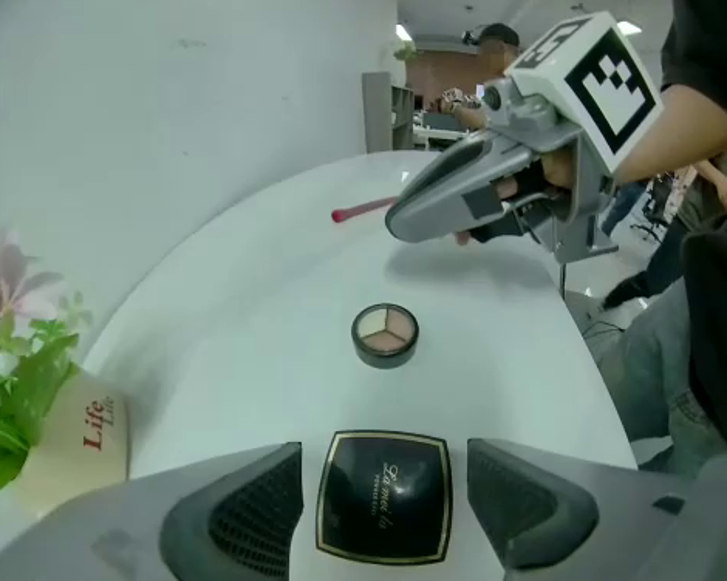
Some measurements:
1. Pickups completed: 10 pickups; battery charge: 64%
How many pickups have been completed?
10 pickups have been completed.
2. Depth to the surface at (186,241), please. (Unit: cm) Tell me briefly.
It's 35.0 centimeters away.
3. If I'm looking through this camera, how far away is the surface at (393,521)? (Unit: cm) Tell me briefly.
Somewhere near 7.4 centimeters.
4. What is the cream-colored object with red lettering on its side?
A plant pot
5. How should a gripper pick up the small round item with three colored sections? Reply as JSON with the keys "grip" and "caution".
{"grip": "Close gently on opposite sides of the black rim", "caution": "Keep it level and avoid touching the colored sections"}
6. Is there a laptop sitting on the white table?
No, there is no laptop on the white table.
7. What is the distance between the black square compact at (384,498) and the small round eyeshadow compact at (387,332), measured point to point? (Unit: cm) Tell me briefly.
Around 10.3 centimeters.
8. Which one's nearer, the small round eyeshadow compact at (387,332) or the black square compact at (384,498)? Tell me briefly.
I'd say the black square compact.
